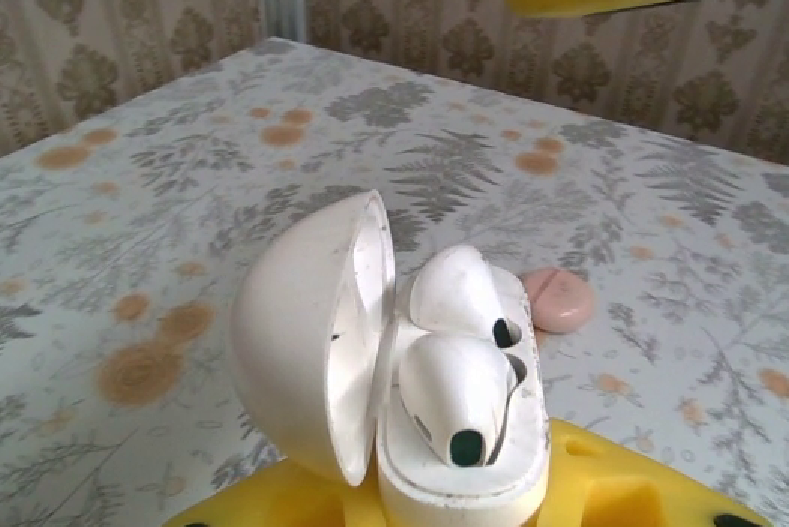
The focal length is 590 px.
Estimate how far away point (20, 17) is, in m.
0.483
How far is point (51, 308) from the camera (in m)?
0.356
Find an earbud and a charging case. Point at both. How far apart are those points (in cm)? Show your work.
Earbud: pixel (455, 379), depth: about 6.4 cm
Charging case: pixel (321, 331), depth: about 6.1 cm
Difference across the image: about 1.5 cm
Depth difference = 6.4 - 6.1 = 0.3 cm
Total distance = sqrt(difference across the image^2 + depth difference^2) = sqrt(1.5^2 + 0.3^2) = 1.5 cm
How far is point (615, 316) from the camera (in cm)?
39.1
